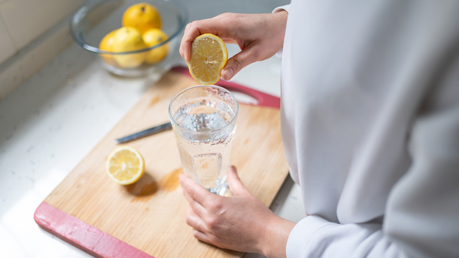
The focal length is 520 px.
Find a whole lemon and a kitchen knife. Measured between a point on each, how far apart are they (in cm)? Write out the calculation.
Whole lemon: pixel (128, 45), depth ≈ 81.0 cm
Kitchen knife: pixel (145, 133), depth ≈ 75.7 cm
Difference across the image ≈ 13.9 cm
Depth difference = 81.0 − 75.7 = 5.3 cm
Total distance = √(difference across the image² + depth difference²) = √(13.9² + 5.3²) = 14.9 cm
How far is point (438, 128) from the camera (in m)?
0.441
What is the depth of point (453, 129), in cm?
43.6
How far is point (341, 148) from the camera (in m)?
0.511
